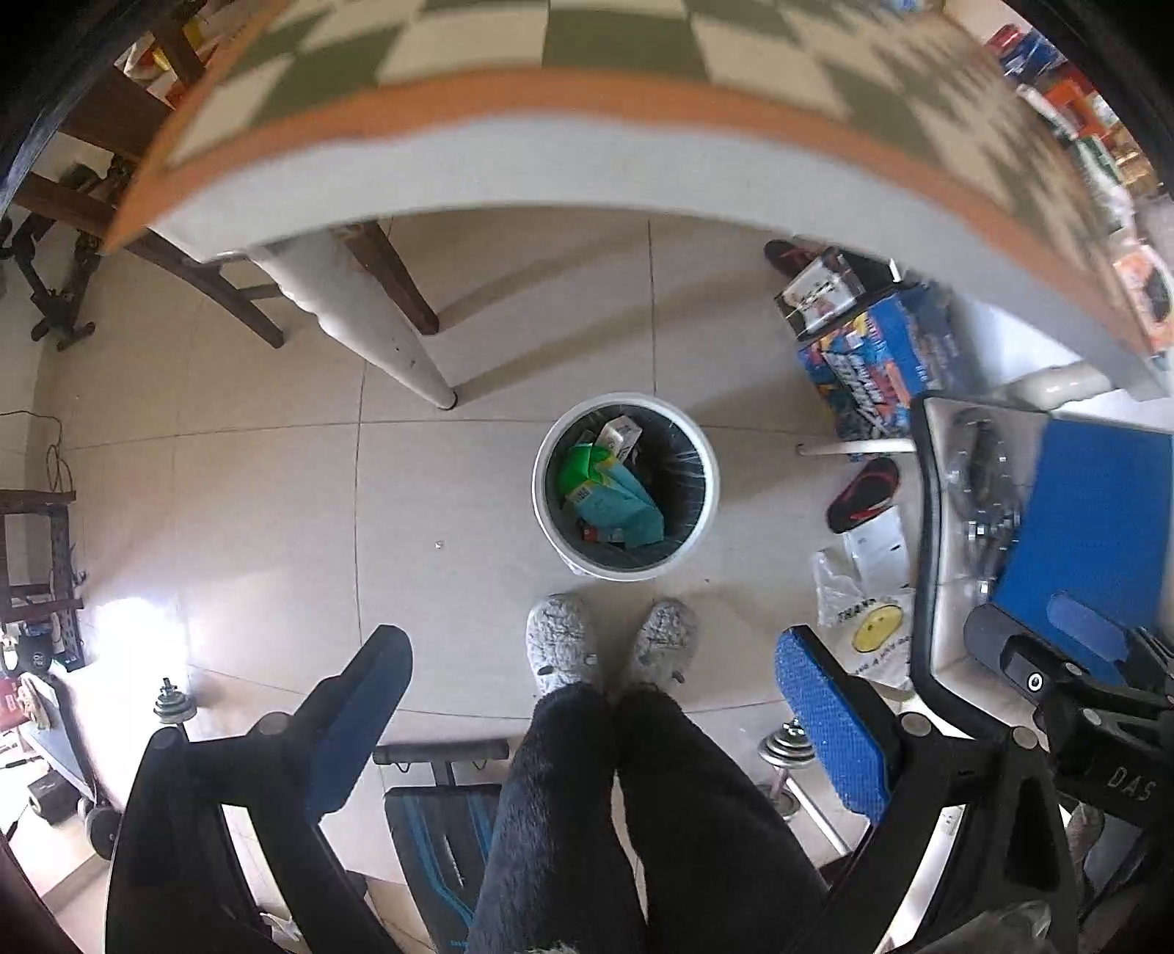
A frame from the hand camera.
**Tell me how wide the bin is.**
Approximately 25.5 centimeters

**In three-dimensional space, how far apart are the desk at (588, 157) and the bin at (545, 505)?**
Approximately 46.2 centimeters

